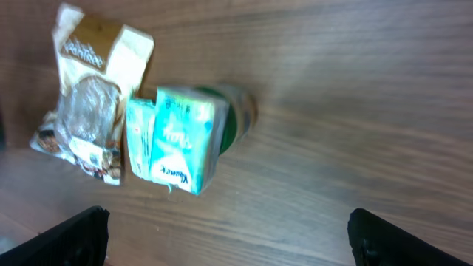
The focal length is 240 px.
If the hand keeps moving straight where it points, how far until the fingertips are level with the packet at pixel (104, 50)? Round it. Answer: Around 24 cm.
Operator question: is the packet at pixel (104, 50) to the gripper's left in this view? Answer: Yes.
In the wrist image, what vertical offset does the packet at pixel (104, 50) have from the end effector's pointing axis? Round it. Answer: Up by 4 cm.
